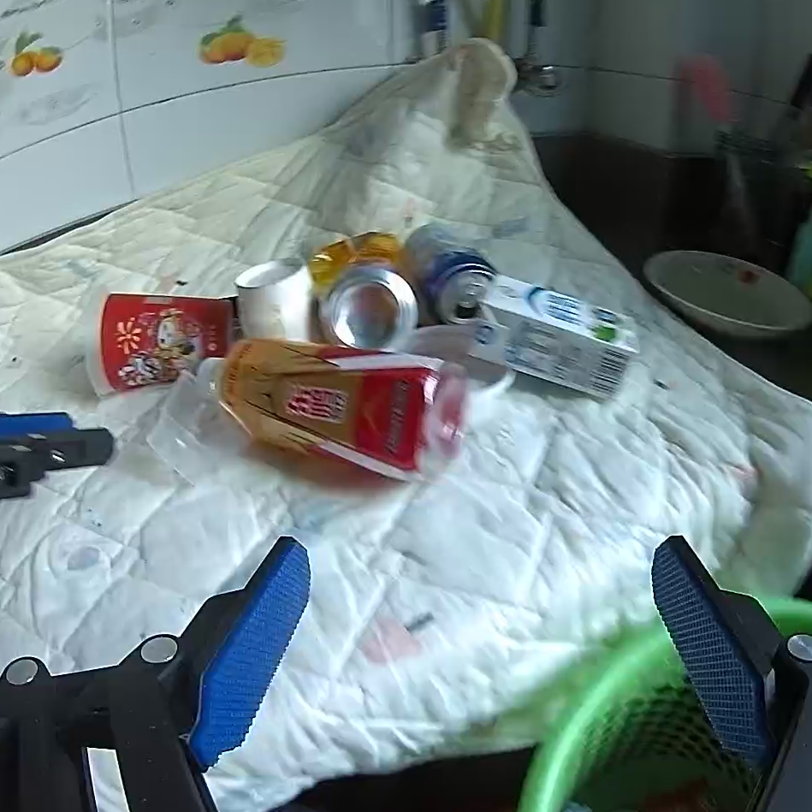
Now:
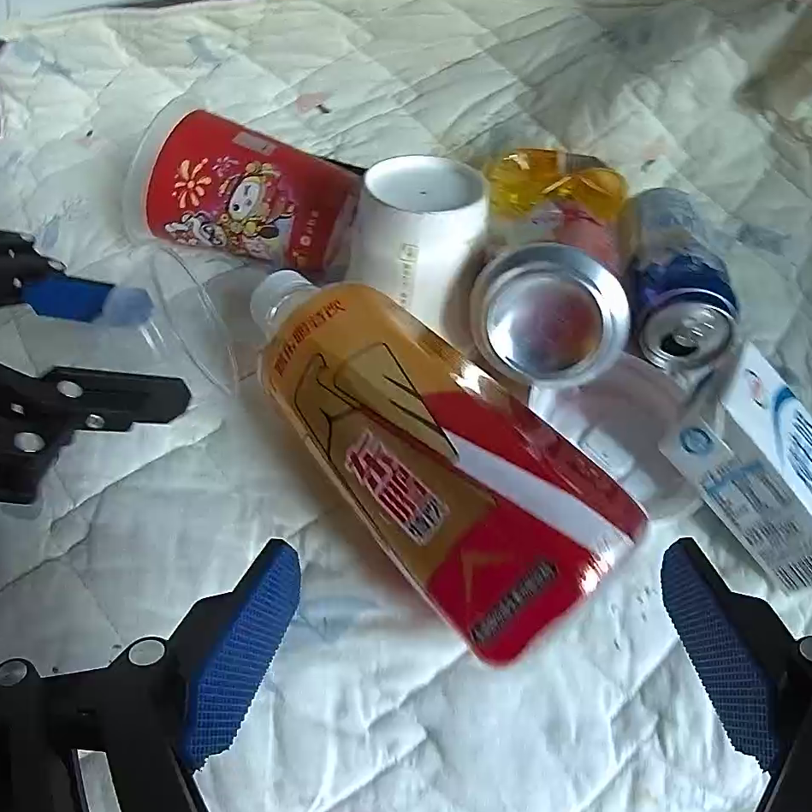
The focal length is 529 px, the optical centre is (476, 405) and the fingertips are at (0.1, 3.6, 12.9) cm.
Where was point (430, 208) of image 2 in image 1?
[277, 279]
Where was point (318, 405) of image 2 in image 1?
[259, 392]
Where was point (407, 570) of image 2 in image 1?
[342, 445]
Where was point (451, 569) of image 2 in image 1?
[362, 425]
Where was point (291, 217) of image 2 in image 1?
[199, 335]
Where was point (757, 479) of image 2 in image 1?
[533, 334]
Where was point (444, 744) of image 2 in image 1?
[417, 555]
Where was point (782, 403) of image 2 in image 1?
[535, 293]
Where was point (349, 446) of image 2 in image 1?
[284, 401]
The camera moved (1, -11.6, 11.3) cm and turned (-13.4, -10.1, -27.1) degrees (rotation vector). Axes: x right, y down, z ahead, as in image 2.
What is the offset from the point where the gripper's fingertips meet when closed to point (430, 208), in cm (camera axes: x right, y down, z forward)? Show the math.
Match in image 1: (277, 279)
Lens distortion: too large to triangulate
Depth ≈ 20.0 cm
Right of the camera ≈ -1.8 cm
Down from the camera ≈ -7.9 cm
From the fingertips = (right, down, depth) − fingertips = (-1.8, -7.9, 20.0) − (0.1, 3.6, 12.9) = (-1.9, -11.5, 7.1) cm
Between the fingers? no
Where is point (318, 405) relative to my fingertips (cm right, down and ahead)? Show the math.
Match in image 1: (259, 392)
Lens distortion: small
Without the rotation = (259, 392) rotated by (13.4, 10.1, 27.1) degrees = (408, 196)
Disparity in y = 196 − 405 = -209 px
Pixels from centre = 196 − 405 = -209 px
Depth = (focal length × move down − pixels from centre × move ahead) ÷ disparity = (529 × (-11.6) − (-209) × 11.3) ÷ (-209) = (-6136.4 − (-2361.7)) ÷ (-209) = -3774.7 ÷ (-209) = 18.1 cm
Right of the camera ≈ -5.6 cm
Down from the camera ≈ 0.0 cm
From the fingertips = (right, down, depth) − fingertips = (-5.6, 0.0, 18.1) − (0.1, 3.6, 12.9) = (-5.7, -3.6, 5.2) cm
Between the fingers? no
